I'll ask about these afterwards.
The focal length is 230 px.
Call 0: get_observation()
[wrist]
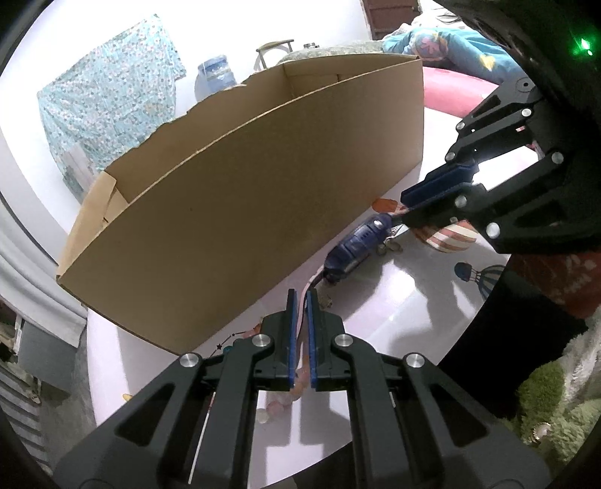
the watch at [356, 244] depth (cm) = 13.8
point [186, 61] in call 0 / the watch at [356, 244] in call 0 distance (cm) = 208.1
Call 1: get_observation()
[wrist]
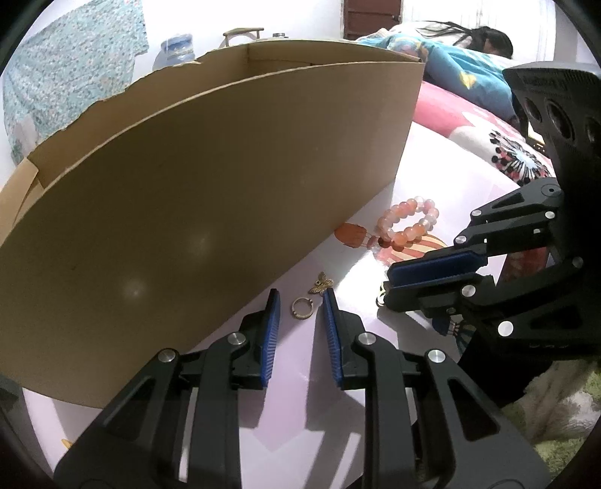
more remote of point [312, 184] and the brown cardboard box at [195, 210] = point [312, 184]
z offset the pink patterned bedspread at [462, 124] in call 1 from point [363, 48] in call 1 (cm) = 9.8
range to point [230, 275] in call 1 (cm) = 9.5
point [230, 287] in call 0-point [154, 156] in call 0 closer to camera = point [230, 287] in call 0
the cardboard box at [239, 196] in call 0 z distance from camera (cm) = 10.1
